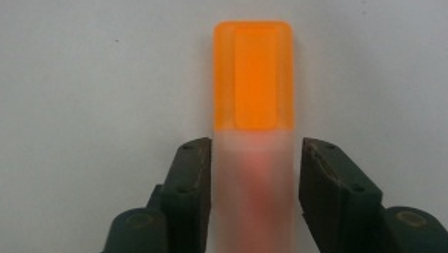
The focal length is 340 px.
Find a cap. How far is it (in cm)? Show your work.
Position in the image: (253, 77)
Edge pixels: (213, 76), (293, 76)
Apparent span = 293 - 213 = 80 px
Physical span: about 2.5 cm
Distance from the camera = focal length * physical span / apparent span = 340 * 2.5 / 80 = 10.6 cm
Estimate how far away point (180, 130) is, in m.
0.119
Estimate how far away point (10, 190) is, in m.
0.118
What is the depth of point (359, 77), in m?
0.120
